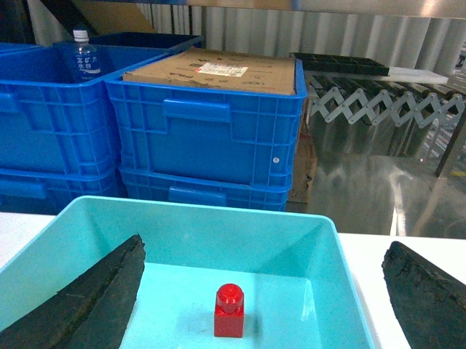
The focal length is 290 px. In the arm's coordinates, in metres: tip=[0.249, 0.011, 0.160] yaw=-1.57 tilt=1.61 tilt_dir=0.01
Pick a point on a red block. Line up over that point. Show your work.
Red block: at (228, 312)
Where the gripper would land: below the image
Error right in the image ≈ -0.015 m
Error up in the image ≈ 0.119 m
Image right, in the arm's axes = (cos(yaw), sin(yaw)) = (cos(-1.57), sin(-1.57)) = (0.001, -1.000)
Image up, in the arm's axes = (-sin(yaw), cos(yaw)) = (1.000, 0.001)
Move = error right × image right + error up × image up = -0.015 × (0.001, -1.000) + 0.119 × (1.000, 0.001) = (0.119, 0.015) m
Goal = tip + move = (0.249, 0.011) + (0.119, 0.015) = (0.368, 0.026) m
Length of the move = √(0.119² + 0.015²) = 0.120 m
Lined up before moving (within 0.02 m)? 0.120 ≥ 0.02, so no
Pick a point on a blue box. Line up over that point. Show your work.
Blue box: at (87, 218)
Where the gripper would land: below the image
Error right in the image ≈ -0.198 m
Error up in the image ≈ 0.219 m
Image right, in the arm's axes = (cos(yaw), sin(yaw)) = (cos(-1.57), sin(-1.57)) = (0.001, -1.000)
Image up, in the arm's axes = (-sin(yaw), cos(yaw)) = (1.000, 0.001)
Move = error right × image right + error up × image up = -0.198 × (0.001, -1.000) + 0.219 × (1.000, 0.001) = (0.219, 0.198) m
Goal = tip + move = (0.249, 0.011) + (0.219, 0.198) = (0.468, 0.209) m
Length of the move = √(0.219² + 0.198²) = 0.295 m
Lined up before moving (within 0.02 m)? 0.295 ≥ 0.02, so no
